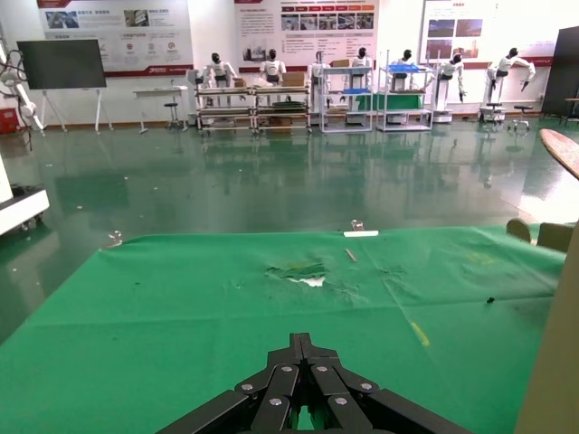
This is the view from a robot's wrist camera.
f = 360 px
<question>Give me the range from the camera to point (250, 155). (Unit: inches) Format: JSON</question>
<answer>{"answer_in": 162.3}</answer>
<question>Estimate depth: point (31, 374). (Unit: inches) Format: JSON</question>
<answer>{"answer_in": 16.2}</answer>
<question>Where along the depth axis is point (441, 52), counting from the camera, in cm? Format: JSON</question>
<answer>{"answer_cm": 536.2}</answer>
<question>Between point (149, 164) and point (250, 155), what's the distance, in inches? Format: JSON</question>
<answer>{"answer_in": 43.6}</answer>
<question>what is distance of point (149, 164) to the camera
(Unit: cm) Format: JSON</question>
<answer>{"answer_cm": 384.4}</answer>
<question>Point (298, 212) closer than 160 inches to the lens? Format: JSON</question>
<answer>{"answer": true}</answer>
